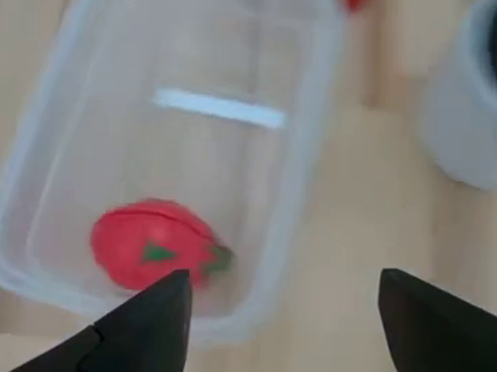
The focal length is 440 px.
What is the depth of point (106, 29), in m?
0.299
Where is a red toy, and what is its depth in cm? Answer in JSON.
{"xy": [150, 240], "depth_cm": 21.4}
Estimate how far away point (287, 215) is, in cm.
26.4
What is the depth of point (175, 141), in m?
0.276
